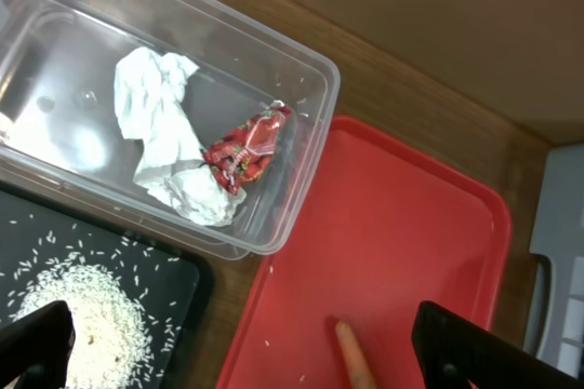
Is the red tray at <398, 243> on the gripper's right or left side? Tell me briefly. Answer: I'd say right.
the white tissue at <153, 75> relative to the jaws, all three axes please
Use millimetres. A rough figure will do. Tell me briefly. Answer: 91 mm left, 28 mm up and 286 mm forward.
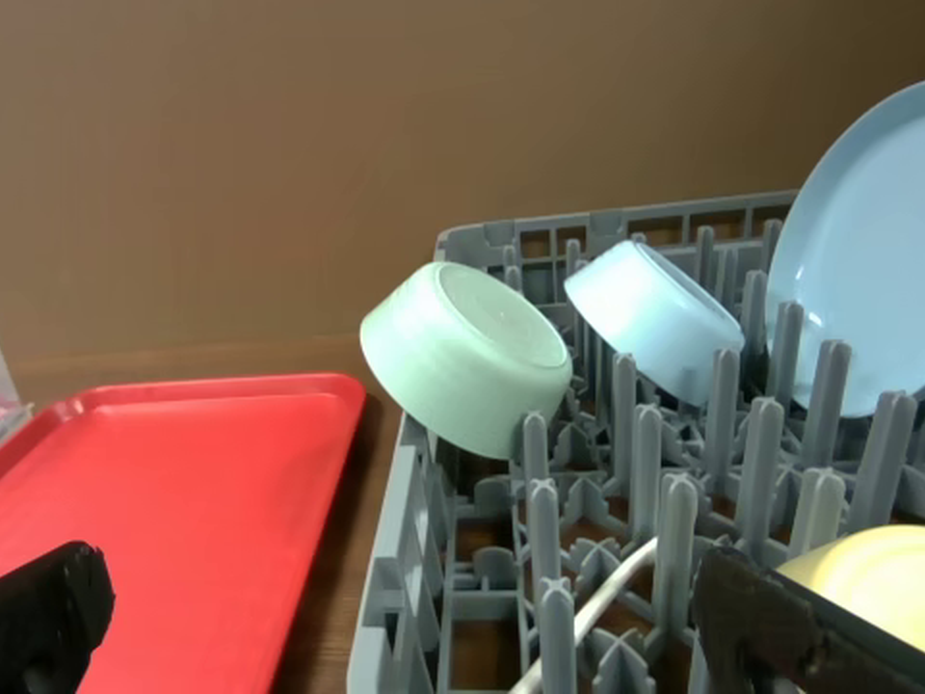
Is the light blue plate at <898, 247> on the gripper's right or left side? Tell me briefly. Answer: I'd say right.
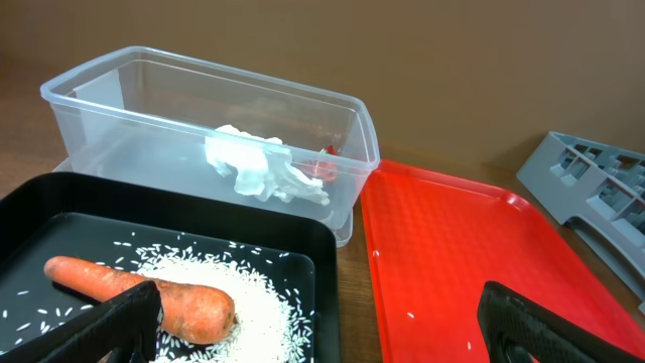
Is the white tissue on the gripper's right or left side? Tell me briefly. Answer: I'd say left.
